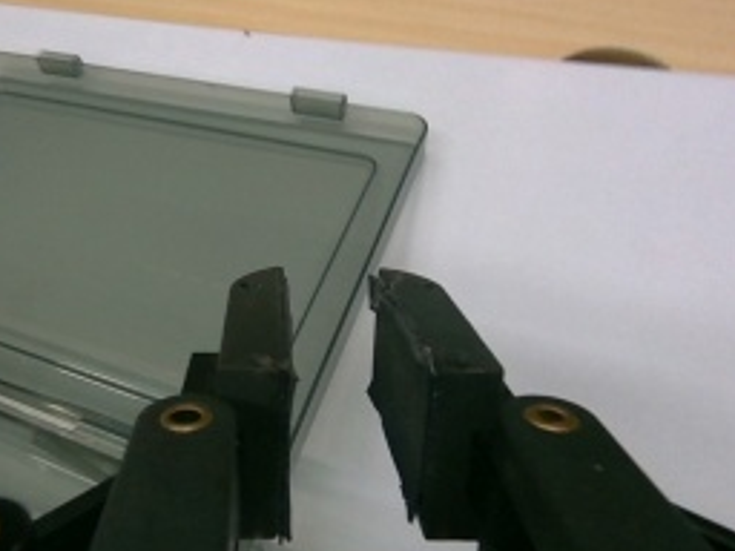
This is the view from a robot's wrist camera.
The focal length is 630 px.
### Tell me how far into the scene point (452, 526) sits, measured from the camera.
Roughly 0.082 metres from the viewpoint.

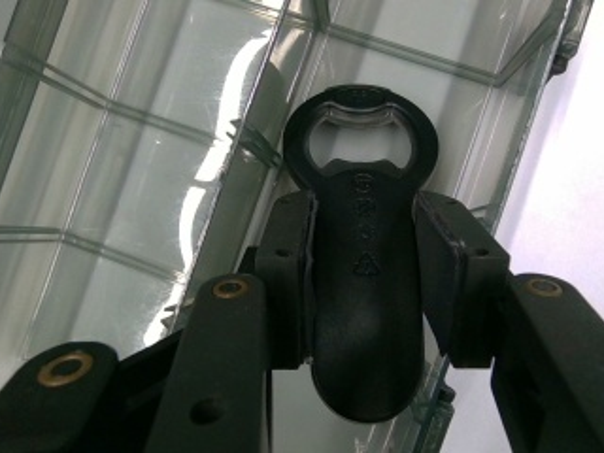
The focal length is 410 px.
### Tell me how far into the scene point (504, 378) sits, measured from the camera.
Roughly 0.072 metres from the viewpoint.

